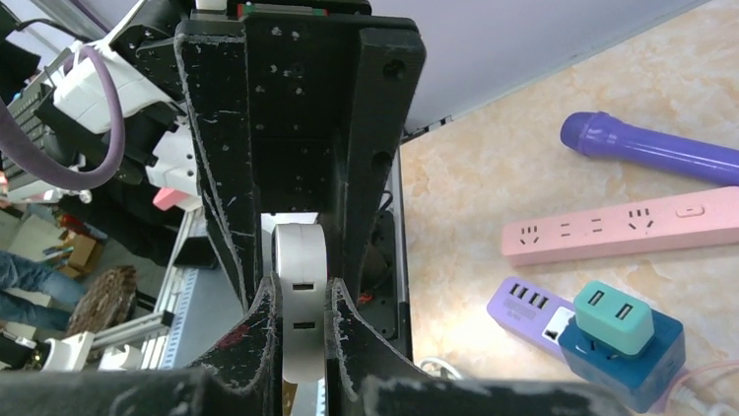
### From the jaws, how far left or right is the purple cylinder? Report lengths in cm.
right 30.0

